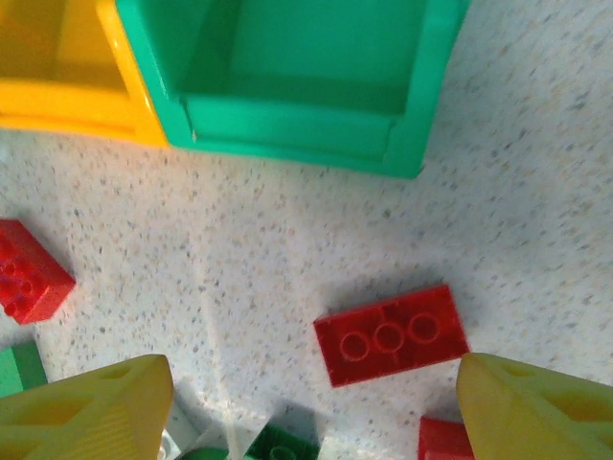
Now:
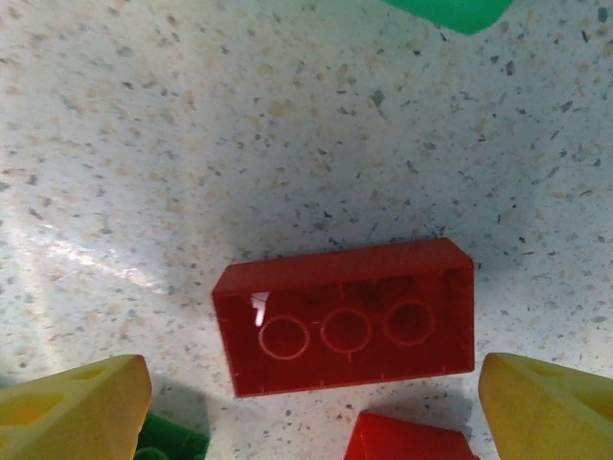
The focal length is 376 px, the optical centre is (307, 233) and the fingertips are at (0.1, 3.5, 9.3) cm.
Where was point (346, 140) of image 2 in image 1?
[375, 237]
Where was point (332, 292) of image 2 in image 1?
[377, 316]
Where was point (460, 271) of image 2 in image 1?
[445, 293]
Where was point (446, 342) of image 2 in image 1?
[450, 338]
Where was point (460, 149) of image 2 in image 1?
[439, 231]
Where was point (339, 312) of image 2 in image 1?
[383, 326]
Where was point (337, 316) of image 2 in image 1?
[382, 329]
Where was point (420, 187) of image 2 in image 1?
[421, 256]
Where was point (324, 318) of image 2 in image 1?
[375, 331]
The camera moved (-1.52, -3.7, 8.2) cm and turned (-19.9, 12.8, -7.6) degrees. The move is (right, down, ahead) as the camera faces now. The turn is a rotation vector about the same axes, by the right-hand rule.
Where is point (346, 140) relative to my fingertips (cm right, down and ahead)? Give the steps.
Match in image 1: (375, 237)
Lens distortion: small
Without the rotation = (375, 237) rotated by (19.9, -12.8, 7.6) degrees = (299, 106)
Disparity in x = 299 - 346 = -47 px
Pixels from centre = 299 - 307 = -8 px
Depth = (focal length * move right - pixels from centre * move ahead) / disparity = (376 * (-1.52) - (-8) * 8.2) / (-47) = (-571.52 - (-65.6)) / (-47) = -505.92 / (-47) = 10.8 cm
Right of the camera = (x - centre x) * depth / focal length = (346 - 307) * 10.8 / 376 = 1.1 cm
Down from the camera = (y - centre y) * depth / focal length = (140 - 233) * 10.8 / 376 = -2.7 cm
Offset = (right, down, depth) - fingertips = (1.1, -2.7, 10.8) - (0.1, 3.5, 9.3) = (1.0, -6.2, 1.5) cm
Between the fingers? no
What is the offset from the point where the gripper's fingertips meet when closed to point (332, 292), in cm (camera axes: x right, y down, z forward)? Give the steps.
Match in image 1: (377, 316)
Lens distortion: small
Without the rotation = (377, 316) rotated by (19.9, -12.8, 7.6) degrees = (289, 186)
Disparity in y = 186 - 292 = -106 px
Pixels from centre = 186 - 233 = -47 px
Depth = (focal length * move down - pixels from centre * move ahead) / disparity = (376 * (-3.7) - (-47) * 8.2) / (-106) = (-1391.2 - (-385.4)) / (-106) = -1005.8 / (-106) = 9.5 cm
Right of the camera = (x - centre x) * depth / focal length = (332 - 307) * 9.5 / 376 = 0.6 cm
Down from the camera = (y - centre y) * depth / focal length = (292 - 233) * 9.5 / 376 = 1.5 cm
Offset = (right, down, depth) - fingertips = (0.6, 1.5, 9.5) - (0.1, 3.5, 9.3) = (0.5, -2.0, 0.2) cm
Between the fingers? maybe
